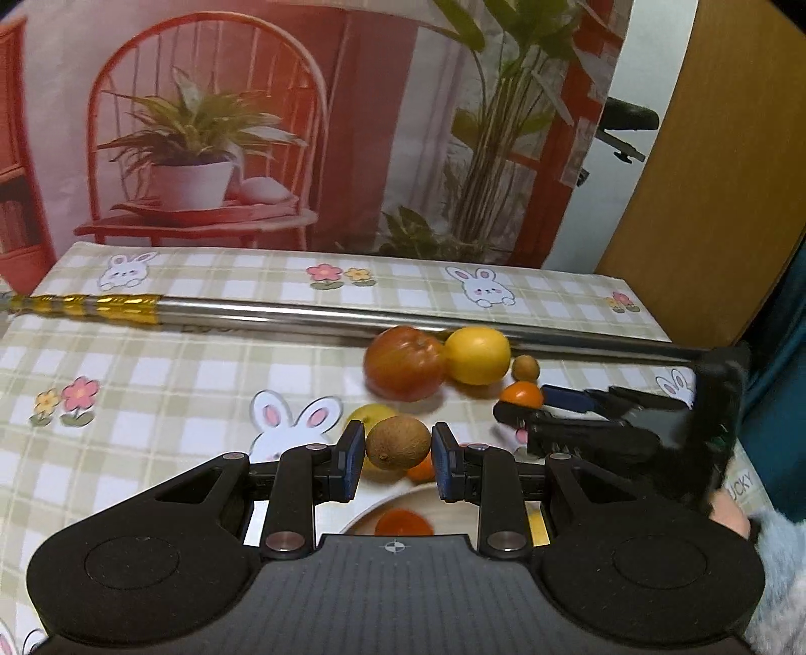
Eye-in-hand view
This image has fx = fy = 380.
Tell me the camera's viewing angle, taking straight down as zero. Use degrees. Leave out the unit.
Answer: 50
